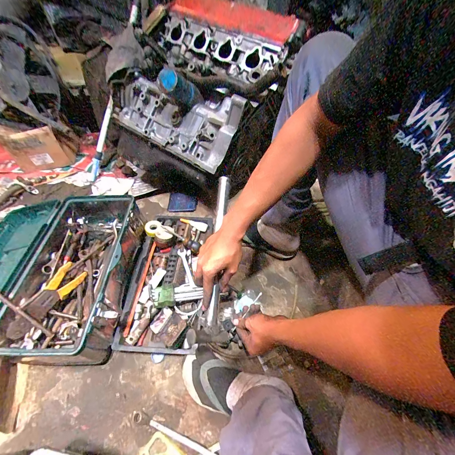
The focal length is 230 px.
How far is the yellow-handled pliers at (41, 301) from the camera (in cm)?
56.6
